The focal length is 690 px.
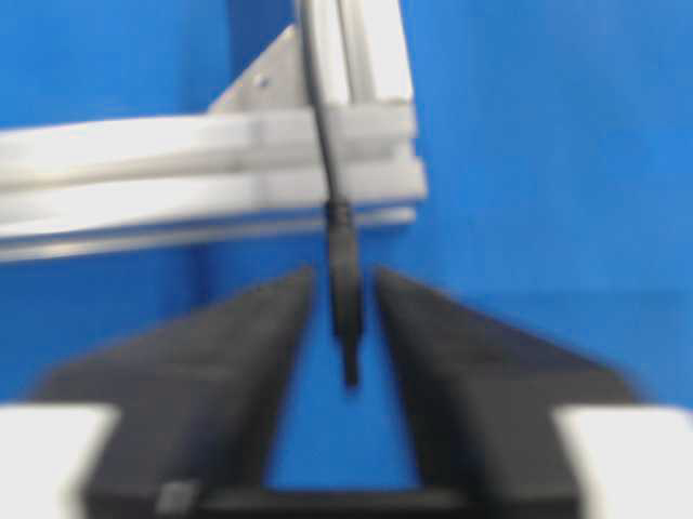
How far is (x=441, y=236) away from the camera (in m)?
0.216

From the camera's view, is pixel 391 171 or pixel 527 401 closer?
pixel 527 401

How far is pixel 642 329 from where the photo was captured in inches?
8.34

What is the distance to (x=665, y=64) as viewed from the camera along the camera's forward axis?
241mm

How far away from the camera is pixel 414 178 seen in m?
0.194

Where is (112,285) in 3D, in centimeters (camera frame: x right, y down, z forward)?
(-6.5, 0.9, 20.3)

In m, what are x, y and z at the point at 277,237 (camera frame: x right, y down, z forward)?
(-0.017, -0.005, 0.211)

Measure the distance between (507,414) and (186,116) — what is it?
0.576ft

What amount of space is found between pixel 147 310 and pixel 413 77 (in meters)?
0.115

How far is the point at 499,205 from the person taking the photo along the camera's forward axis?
220mm

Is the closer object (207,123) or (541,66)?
(207,123)

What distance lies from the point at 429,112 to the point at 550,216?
2.04 inches

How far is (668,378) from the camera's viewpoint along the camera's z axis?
0.682 feet

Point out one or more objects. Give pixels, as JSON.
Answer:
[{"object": "small dark plug", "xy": [344, 313]}]

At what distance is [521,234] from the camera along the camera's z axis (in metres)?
0.218

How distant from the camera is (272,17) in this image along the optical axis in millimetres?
234

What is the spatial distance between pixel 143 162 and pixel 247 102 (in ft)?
0.116

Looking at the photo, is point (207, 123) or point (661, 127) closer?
point (207, 123)
